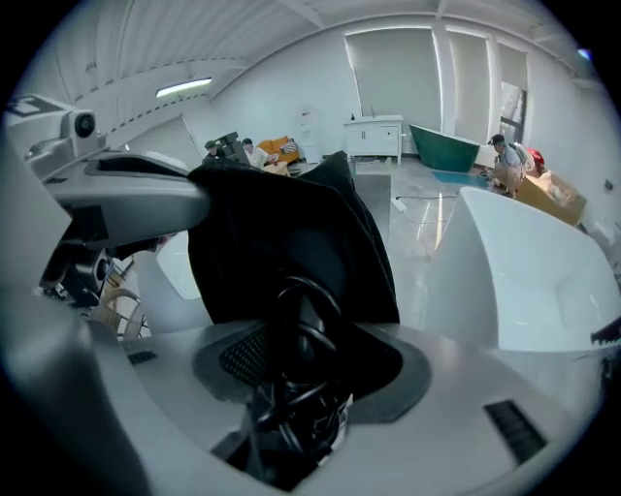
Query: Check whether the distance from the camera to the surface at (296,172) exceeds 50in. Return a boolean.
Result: true
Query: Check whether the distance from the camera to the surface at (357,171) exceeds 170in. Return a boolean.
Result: false
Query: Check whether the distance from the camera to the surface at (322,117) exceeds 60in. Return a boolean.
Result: true
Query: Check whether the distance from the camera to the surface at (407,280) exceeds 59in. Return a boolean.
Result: false
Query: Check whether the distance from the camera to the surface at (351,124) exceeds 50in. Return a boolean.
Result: true
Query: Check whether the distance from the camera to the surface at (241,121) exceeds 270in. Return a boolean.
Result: false
